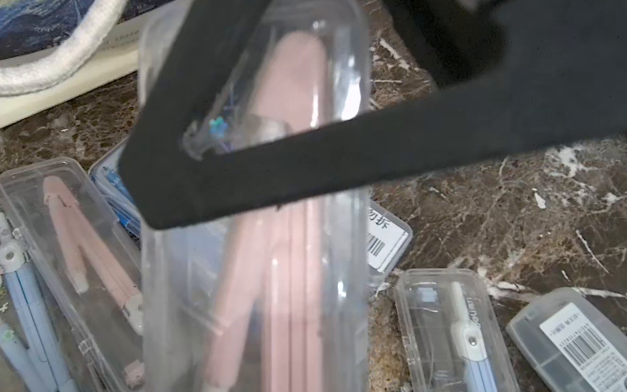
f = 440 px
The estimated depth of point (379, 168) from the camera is 6.3cm.
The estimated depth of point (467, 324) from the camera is 23.3cm.
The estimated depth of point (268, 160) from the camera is 6.9cm.
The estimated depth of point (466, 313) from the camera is 23.6cm.
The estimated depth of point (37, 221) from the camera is 22.2cm.
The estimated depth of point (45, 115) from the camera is 28.7cm.
